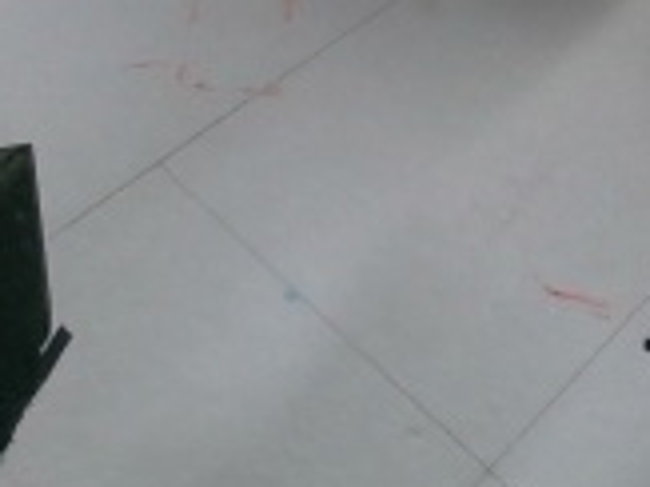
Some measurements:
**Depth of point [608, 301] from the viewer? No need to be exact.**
About 18 centimeters.

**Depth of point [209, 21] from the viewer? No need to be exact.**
About 21 centimeters.

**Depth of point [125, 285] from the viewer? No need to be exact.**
About 17 centimeters.

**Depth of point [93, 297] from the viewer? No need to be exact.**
About 17 centimeters.

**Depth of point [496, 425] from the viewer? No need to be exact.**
About 16 centimeters.

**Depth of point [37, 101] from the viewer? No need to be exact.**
About 19 centimeters.

